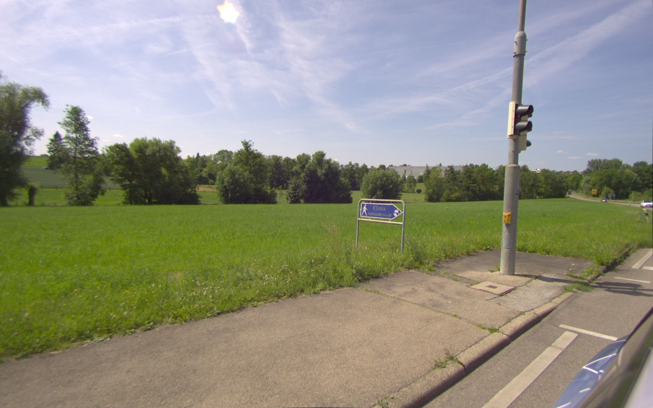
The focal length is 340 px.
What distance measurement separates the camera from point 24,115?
2015 inches

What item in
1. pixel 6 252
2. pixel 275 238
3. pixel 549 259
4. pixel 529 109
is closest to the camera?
pixel 529 109

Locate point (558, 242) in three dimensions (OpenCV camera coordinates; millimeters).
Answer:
(6354, 1088, 9058)

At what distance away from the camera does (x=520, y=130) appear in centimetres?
601

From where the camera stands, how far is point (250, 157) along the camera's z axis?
245ft

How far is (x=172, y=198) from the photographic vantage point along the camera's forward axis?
6429cm

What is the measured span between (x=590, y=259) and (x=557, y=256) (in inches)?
24.8

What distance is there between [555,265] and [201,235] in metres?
11.0

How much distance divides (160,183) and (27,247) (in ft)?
187

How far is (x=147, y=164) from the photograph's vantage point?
195 ft

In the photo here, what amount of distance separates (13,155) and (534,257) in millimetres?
65306

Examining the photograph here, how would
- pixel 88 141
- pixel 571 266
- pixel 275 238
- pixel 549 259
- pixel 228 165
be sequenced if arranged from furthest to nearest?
pixel 228 165, pixel 88 141, pixel 275 238, pixel 549 259, pixel 571 266

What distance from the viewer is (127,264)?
25.7ft

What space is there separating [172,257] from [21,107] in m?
60.8

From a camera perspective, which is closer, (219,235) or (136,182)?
(219,235)

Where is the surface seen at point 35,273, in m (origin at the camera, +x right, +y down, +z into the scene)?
(-5.93, 1.46, 7.00)

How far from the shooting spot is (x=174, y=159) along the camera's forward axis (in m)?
66.9

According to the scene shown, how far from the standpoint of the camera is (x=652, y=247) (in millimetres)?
11021

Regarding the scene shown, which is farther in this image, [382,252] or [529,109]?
[382,252]

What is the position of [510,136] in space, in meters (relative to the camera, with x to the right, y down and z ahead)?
(3.41, -1.11, 6.10)

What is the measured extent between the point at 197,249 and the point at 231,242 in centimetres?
134

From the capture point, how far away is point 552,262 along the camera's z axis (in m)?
7.34

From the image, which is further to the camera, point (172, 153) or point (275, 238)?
point (172, 153)
